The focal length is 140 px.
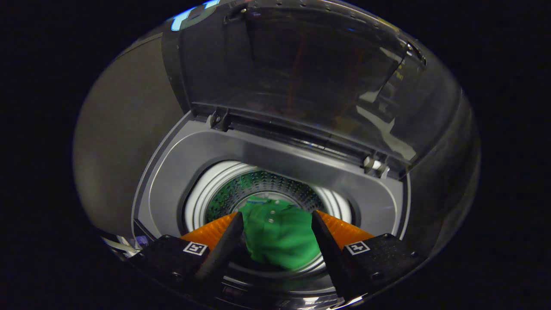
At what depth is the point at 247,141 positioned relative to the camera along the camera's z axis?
0.735 ft

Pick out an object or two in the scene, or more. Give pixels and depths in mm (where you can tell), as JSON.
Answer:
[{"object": "top-loading washing machine", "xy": [262, 150], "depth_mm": 230}, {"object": "perforated drum", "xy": [267, 183]}, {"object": "green garment", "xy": [280, 241]}, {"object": "white ring", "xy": [202, 193]}]

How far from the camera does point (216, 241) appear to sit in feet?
0.268

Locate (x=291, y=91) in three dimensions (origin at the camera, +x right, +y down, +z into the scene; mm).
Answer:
(18, -113, 183)

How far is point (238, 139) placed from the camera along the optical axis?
0.743ft

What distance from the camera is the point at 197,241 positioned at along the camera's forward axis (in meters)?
0.074

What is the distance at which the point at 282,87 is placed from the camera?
0.593 ft

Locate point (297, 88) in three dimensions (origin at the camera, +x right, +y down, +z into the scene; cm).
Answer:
(2.6, -11.6, 17.6)

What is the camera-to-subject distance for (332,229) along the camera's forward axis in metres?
0.104

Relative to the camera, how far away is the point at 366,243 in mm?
63

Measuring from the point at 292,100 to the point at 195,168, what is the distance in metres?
0.227

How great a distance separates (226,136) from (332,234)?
0.225m

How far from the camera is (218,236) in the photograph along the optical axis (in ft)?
0.300

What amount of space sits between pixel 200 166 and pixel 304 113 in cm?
22.6
